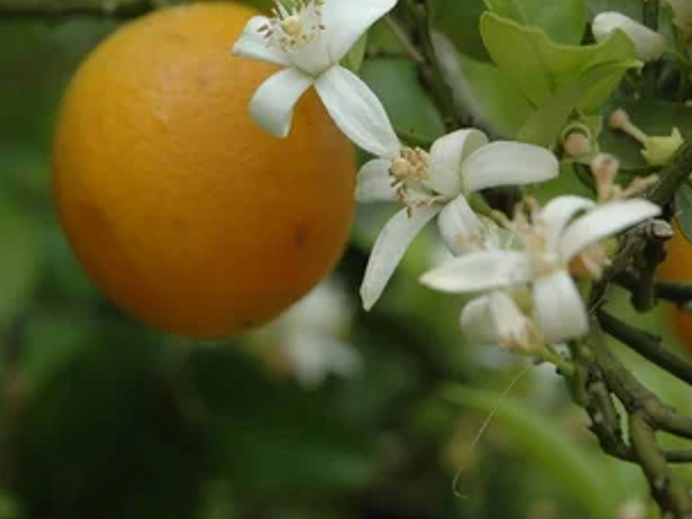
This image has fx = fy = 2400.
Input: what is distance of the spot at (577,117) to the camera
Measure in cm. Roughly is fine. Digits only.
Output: 46
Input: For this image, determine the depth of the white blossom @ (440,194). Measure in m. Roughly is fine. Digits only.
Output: 0.45
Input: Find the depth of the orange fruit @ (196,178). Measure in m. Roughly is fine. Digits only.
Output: 0.50
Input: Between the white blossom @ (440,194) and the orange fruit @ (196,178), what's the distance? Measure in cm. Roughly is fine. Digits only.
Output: 6
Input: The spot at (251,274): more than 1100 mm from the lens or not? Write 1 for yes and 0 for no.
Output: 0
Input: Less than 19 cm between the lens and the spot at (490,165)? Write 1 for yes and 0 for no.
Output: 0
